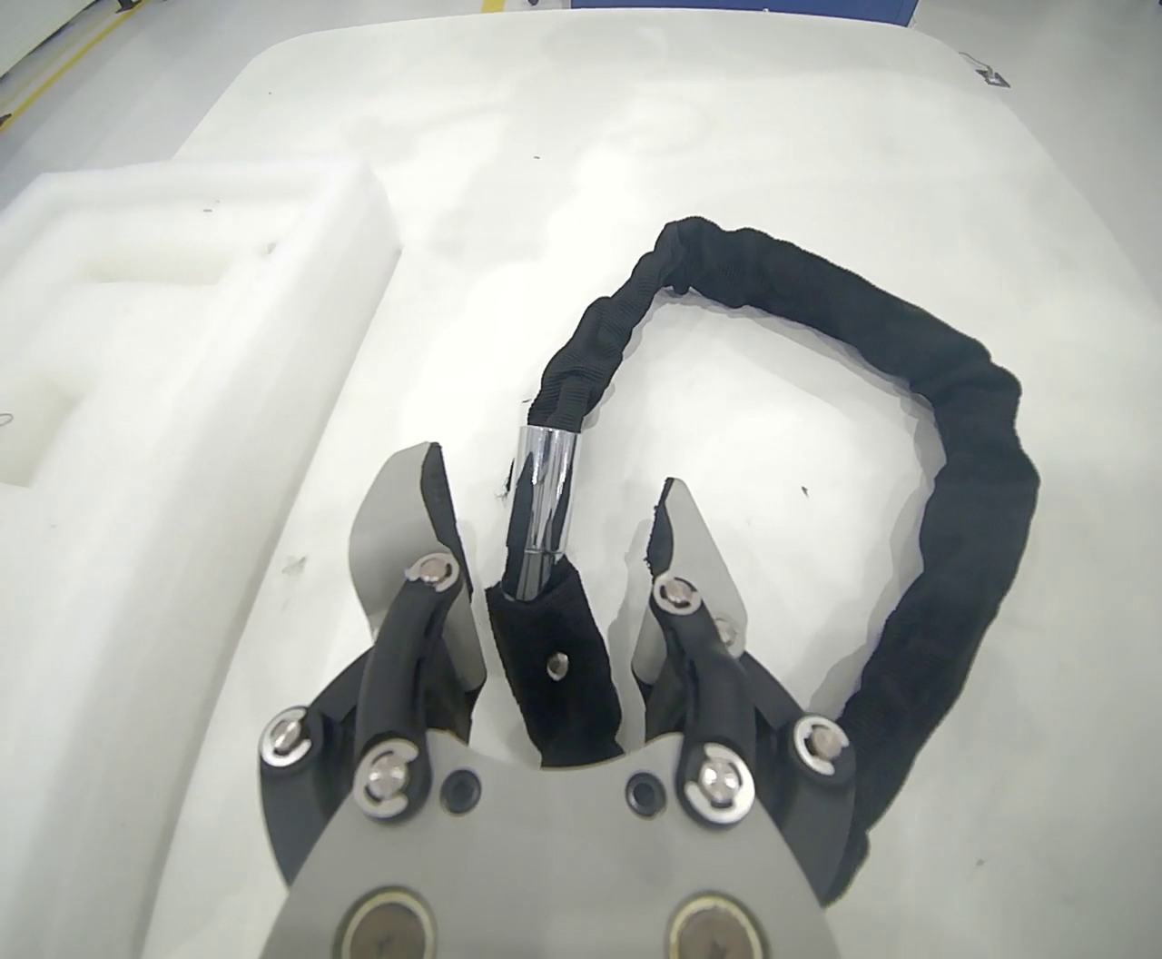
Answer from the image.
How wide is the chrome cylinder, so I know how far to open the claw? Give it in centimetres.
1.6

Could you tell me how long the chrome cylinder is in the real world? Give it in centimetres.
4.9

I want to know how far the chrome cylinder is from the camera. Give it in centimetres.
12.3

